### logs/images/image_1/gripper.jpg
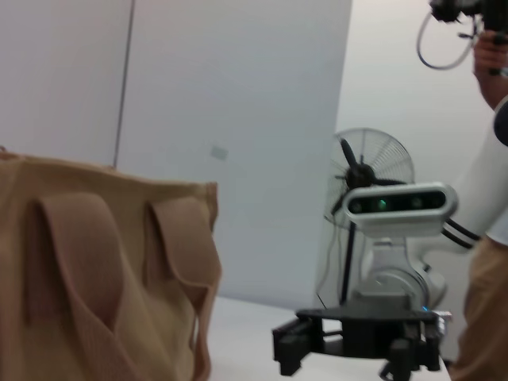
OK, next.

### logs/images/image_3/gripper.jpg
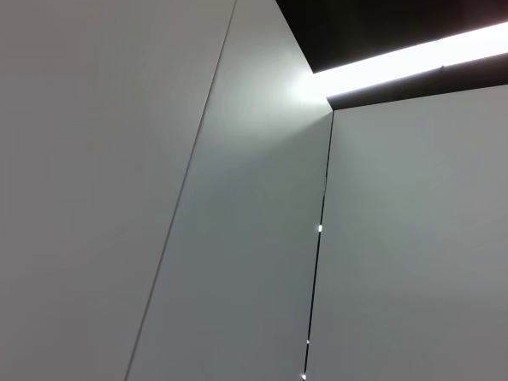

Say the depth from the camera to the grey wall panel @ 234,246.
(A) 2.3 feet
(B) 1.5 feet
A

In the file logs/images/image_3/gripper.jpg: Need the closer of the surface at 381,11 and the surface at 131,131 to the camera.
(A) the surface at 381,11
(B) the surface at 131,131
B

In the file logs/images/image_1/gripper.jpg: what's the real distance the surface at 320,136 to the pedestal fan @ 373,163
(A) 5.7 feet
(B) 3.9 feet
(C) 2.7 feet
A

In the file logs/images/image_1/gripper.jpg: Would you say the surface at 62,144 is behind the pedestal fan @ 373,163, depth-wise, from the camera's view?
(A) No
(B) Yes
A

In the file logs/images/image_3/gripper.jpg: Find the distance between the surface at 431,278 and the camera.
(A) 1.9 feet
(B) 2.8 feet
B

